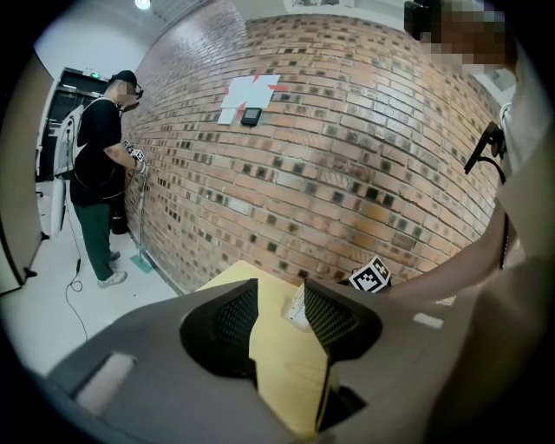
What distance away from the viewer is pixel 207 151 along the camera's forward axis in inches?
24.34

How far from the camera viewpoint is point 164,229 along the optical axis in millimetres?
850

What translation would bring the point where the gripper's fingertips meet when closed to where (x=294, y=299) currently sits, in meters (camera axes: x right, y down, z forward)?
(0.046, 0.215, 0.286)

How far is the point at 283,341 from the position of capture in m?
0.309

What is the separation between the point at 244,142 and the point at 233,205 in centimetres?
30.7

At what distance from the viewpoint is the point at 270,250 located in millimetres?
593

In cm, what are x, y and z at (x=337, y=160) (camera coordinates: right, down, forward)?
(22.7, -22.6, 45.1)

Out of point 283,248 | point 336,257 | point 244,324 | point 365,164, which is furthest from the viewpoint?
point 283,248

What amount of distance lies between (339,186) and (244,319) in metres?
0.506

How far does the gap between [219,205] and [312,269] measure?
550 millimetres

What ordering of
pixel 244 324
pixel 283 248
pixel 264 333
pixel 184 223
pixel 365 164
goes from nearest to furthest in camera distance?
1. pixel 244 324
2. pixel 264 333
3. pixel 365 164
4. pixel 283 248
5. pixel 184 223

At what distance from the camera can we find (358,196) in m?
0.449

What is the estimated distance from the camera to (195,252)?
2.491ft

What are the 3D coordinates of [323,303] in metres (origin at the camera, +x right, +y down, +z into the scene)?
(0.029, 0.054, 0.073)

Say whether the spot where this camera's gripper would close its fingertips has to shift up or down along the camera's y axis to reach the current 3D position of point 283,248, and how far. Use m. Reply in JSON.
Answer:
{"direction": "down", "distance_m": 0.075}

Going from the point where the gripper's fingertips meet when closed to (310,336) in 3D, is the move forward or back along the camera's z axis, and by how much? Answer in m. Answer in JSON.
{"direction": "forward", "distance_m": 0.235}

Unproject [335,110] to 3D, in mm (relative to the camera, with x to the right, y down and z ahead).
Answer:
(230, -444, 414)

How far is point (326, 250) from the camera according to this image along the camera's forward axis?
1.694 ft

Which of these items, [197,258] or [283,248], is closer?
[283,248]

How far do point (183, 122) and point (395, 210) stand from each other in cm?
129.4

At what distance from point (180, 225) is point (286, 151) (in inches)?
31.97

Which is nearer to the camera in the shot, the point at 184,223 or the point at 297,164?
the point at 297,164

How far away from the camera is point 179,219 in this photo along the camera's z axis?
76.8cm

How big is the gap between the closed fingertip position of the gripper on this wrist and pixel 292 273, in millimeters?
511

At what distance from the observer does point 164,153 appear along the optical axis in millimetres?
747

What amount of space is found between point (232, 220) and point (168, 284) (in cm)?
109.5

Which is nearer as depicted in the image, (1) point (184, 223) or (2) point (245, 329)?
(2) point (245, 329)
